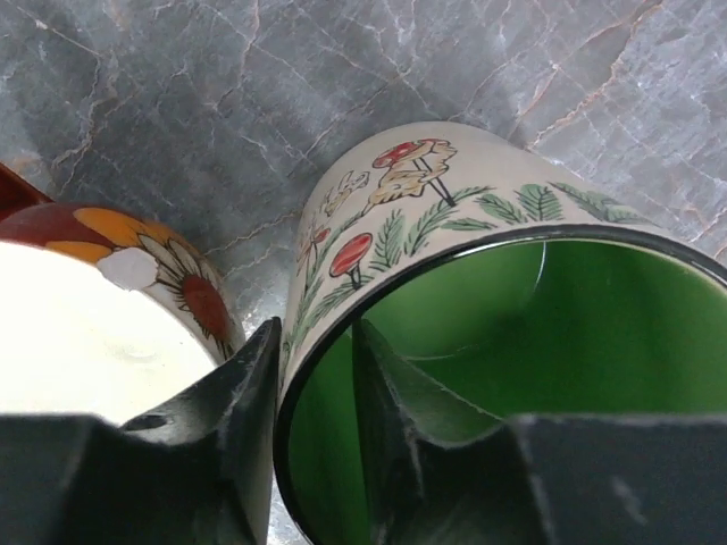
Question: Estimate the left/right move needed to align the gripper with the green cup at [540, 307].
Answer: Right 0.085 metres.

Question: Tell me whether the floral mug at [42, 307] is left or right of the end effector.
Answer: Left.

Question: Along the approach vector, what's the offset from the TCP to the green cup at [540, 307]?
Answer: 0.027 metres.

